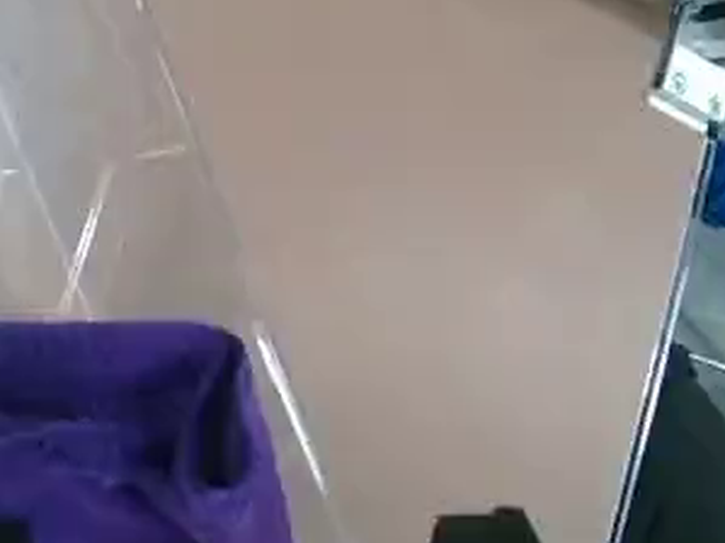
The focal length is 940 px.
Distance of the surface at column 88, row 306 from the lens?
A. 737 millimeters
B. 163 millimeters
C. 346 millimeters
C. 346 millimeters
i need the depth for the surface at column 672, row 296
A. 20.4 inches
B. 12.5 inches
A. 20.4 inches
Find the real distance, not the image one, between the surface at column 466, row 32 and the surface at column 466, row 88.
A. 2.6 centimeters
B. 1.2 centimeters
A. 2.6 centimeters
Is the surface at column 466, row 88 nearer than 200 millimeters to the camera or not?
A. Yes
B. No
B. No
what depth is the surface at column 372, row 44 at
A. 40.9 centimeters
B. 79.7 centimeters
A. 40.9 centimeters
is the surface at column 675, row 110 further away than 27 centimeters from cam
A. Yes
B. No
A. Yes
